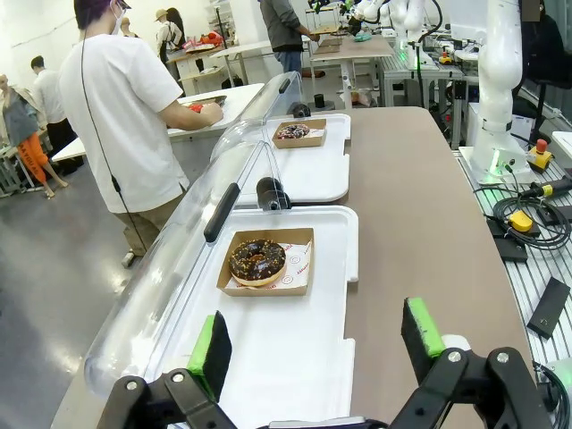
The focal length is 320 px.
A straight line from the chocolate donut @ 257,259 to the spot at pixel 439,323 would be 0.294 m long.
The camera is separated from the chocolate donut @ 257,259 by 0.515 m.
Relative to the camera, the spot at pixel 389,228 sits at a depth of 0.571 m.
